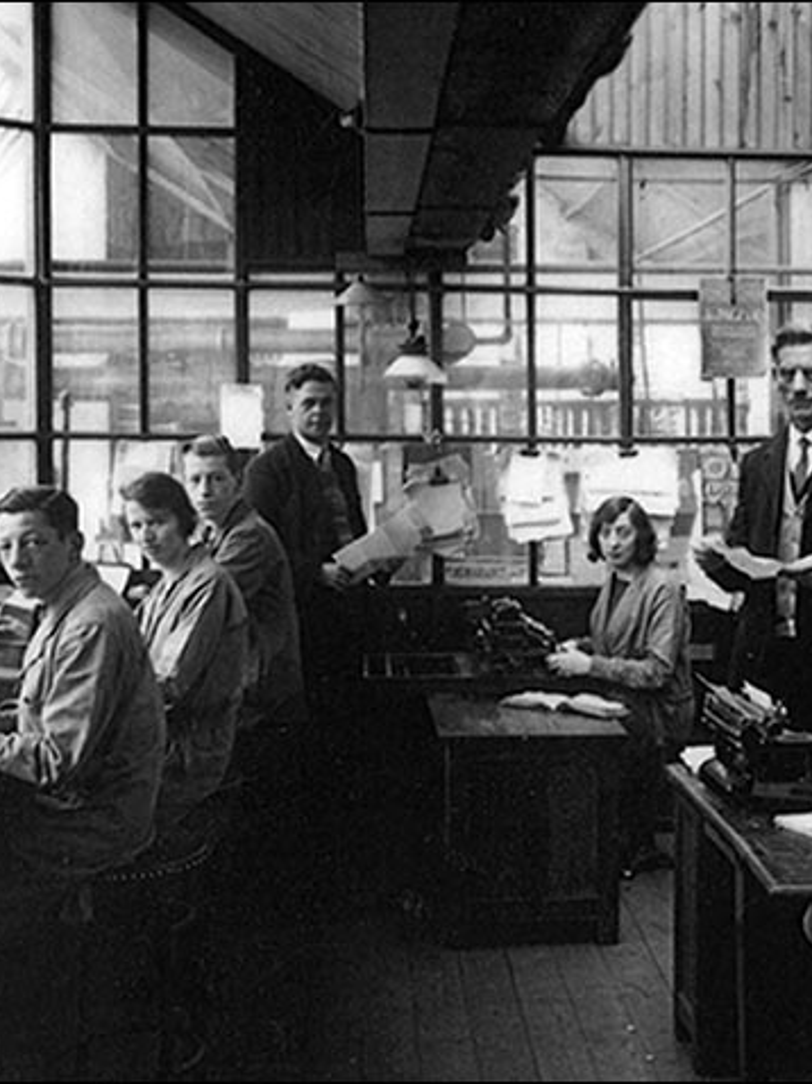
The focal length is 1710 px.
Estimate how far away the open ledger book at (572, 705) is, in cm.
449.2
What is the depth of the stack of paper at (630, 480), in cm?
565.6
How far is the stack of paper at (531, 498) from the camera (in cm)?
564.8
